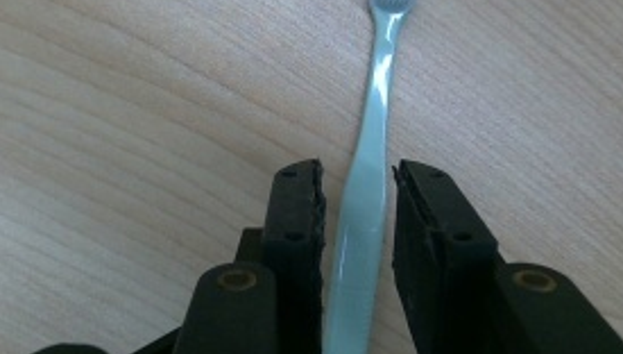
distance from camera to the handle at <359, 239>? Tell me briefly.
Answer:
5.4 inches.
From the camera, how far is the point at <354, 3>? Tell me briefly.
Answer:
About 5.2 inches.
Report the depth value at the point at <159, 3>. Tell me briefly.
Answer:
5.2 inches, roughly.
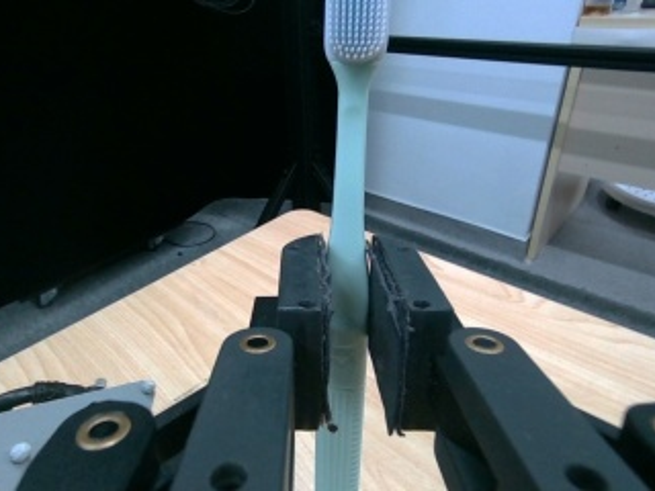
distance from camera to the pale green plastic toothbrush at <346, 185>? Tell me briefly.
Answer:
4.2 inches.
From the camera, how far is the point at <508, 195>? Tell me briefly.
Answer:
About 57.1 inches.
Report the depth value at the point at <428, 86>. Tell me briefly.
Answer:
57.9 inches, roughly.
